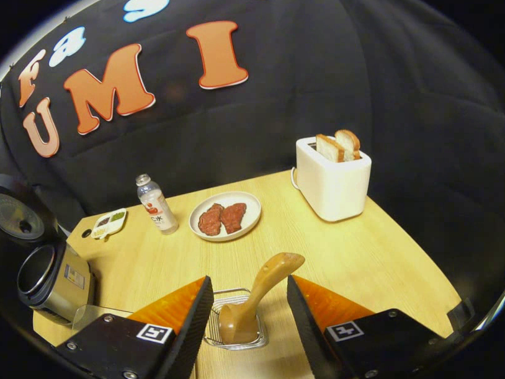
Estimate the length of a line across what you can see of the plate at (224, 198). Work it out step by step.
True span ≈ 19.1 cm
Opposite edges: (191, 228), (261, 204)
Span in the image = √((261 - 191)² + (228 - 204)²) = 74 px
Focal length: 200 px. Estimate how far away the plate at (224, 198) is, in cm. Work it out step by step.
Distance = focal length · true span / span in the image = 200 · 19.1 / 74 = 51.6 cm
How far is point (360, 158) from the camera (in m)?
0.34
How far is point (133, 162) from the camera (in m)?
0.62
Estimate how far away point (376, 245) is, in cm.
31.4
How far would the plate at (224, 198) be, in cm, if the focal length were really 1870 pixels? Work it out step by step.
Distance = focal length · true span / span in the image = 1870 · 19.1 / 74 = 482.7 cm
